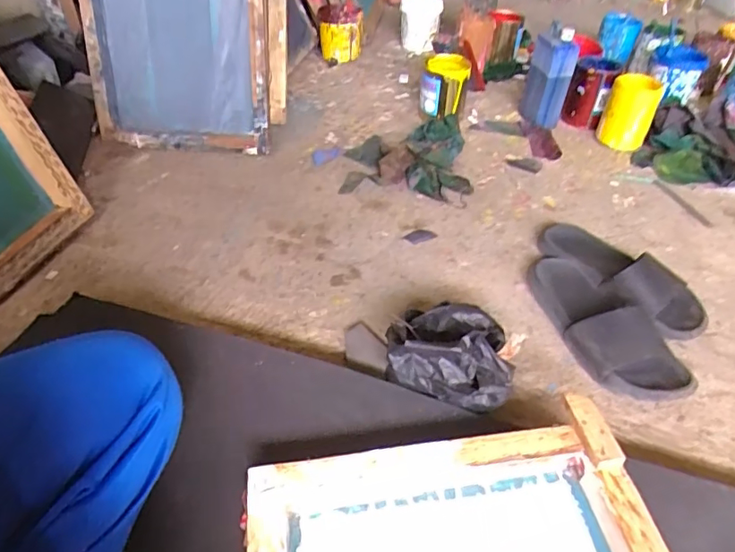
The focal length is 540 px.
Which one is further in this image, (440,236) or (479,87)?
(479,87)

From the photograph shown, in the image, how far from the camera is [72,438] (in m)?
0.451

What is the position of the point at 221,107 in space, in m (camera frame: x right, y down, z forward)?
(-0.293, -0.338, 1.078)

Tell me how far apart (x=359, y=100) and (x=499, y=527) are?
1002mm

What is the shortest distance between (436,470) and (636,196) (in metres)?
0.728

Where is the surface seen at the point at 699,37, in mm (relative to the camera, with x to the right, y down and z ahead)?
(763, -548, 1236)

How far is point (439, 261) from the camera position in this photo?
0.895 meters

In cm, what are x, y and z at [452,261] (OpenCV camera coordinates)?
(14.2, -2.5, 89.8)

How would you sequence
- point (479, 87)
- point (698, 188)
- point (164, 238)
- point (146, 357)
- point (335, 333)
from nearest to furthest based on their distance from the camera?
point (146, 357) < point (335, 333) < point (164, 238) < point (698, 188) < point (479, 87)

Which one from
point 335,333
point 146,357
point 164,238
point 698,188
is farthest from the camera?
point 698,188

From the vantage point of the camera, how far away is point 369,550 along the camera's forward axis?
525mm

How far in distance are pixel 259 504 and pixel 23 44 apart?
101.6cm

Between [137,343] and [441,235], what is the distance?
0.555 meters

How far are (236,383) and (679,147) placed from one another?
967 mm

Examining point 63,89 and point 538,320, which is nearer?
point 538,320

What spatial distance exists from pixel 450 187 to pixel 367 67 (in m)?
0.551

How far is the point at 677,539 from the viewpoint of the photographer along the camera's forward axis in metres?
0.549

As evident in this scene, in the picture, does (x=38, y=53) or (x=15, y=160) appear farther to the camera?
(x=38, y=53)

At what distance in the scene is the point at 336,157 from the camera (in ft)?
3.627

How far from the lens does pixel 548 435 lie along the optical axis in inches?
22.53

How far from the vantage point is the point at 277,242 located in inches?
36.19

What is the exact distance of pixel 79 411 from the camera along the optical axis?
1.527 feet

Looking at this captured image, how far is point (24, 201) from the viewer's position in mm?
806
